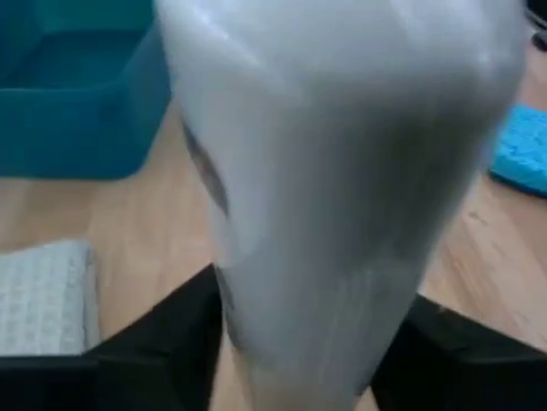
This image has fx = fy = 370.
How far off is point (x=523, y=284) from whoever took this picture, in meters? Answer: 0.185m
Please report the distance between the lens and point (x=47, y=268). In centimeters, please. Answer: 16.9cm
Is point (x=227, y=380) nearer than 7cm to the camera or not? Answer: Nope
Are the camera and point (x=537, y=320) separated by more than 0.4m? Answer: Nope
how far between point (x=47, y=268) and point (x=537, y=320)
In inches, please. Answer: 9.0in
